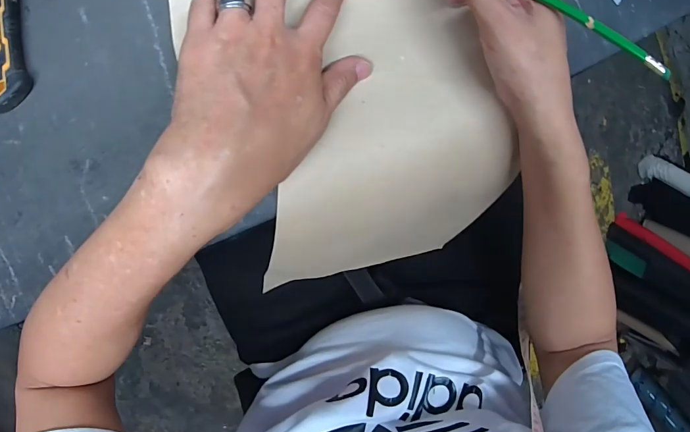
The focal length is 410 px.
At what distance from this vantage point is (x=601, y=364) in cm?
27.2

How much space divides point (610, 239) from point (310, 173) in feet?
5.019

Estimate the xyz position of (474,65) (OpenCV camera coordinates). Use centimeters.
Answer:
(10.1, -10.6, 27.6)

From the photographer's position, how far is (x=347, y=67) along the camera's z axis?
25.3cm

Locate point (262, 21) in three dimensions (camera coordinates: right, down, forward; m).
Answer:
(-0.043, -0.112, 0.211)

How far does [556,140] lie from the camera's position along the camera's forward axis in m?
0.240

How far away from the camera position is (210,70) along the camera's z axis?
0.638 ft

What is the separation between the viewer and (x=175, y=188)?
0.182 m

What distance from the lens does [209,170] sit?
182 mm

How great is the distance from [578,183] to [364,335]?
235mm

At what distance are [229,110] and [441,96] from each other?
16.0 centimetres

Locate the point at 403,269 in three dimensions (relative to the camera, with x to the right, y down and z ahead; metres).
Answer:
(0.069, 0.060, 0.462)

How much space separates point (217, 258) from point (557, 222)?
371mm

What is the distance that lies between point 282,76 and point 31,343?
264 millimetres

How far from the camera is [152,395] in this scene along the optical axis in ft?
4.166

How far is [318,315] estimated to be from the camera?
18.78 inches

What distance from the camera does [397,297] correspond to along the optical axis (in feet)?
1.516
